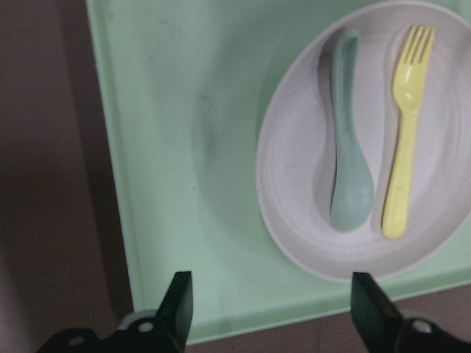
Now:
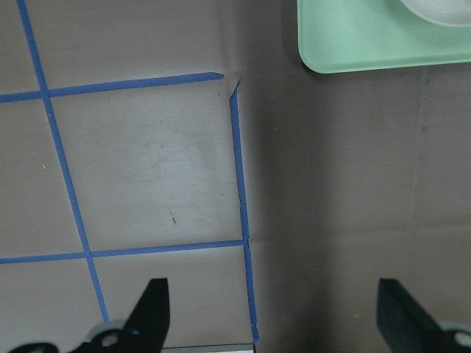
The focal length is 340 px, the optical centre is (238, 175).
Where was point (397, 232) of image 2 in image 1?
out of view
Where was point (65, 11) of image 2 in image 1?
out of view
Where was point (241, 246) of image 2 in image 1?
out of view
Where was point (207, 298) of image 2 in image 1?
out of view
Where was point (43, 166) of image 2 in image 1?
out of view
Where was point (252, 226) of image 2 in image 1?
out of view
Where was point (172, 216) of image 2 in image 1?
out of view
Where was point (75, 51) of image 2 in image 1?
out of view
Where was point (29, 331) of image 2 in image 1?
out of view
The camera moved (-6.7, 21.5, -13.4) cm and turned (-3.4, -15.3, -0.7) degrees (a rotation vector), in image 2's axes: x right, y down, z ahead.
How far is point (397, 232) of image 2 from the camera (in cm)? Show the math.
Match in image 1: out of view, so can't triangulate
Estimated depth ~ 49.9 cm
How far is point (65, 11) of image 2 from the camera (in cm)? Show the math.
Match in image 1: out of view, so can't triangulate
Estimated depth ~ 41.0 cm
